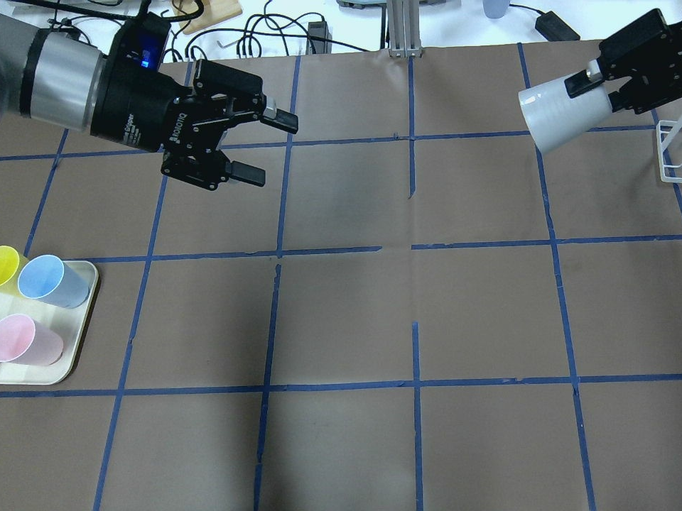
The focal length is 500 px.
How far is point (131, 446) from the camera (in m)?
0.769
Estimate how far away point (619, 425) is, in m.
0.744
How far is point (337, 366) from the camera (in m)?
0.801
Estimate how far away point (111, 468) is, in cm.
75.6
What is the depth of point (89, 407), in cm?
79.7
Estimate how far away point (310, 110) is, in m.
1.031
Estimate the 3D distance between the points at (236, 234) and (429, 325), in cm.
39.2
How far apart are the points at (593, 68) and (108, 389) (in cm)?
84.1
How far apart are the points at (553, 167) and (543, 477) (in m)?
0.541
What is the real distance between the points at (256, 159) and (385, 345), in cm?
46.1
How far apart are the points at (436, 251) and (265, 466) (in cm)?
43.9
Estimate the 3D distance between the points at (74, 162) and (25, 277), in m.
0.288
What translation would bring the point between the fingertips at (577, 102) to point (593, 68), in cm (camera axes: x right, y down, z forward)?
-0.1, -2.0, -4.9
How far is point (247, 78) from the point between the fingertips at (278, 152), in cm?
9.4
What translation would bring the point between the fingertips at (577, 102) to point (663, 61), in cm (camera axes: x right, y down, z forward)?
5.9, -1.8, -7.1
